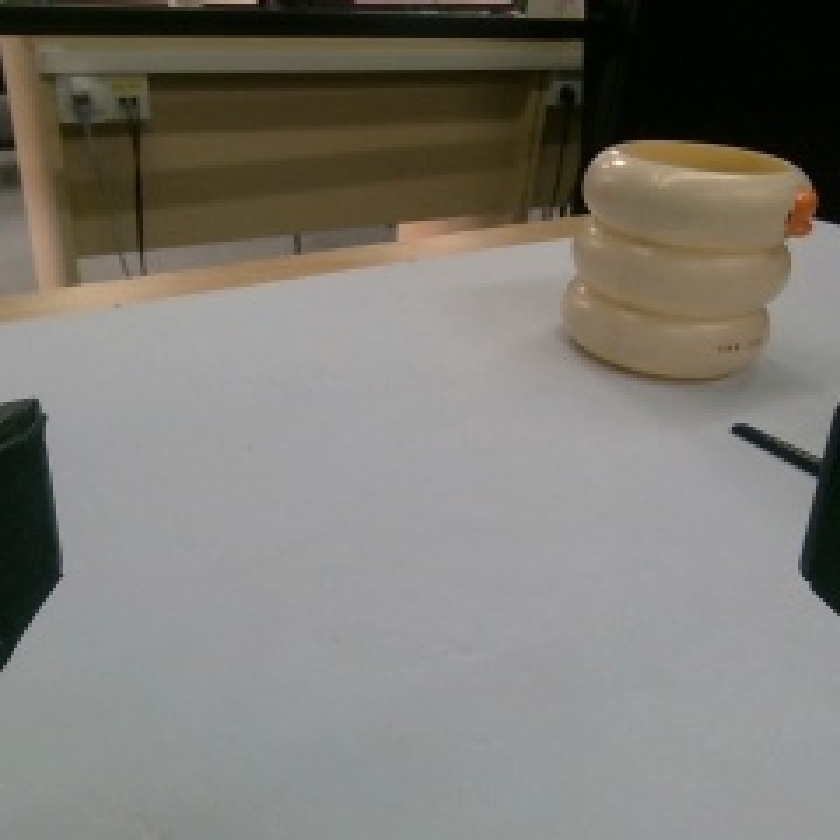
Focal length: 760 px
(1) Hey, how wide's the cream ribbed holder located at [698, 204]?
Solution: 9.7 cm
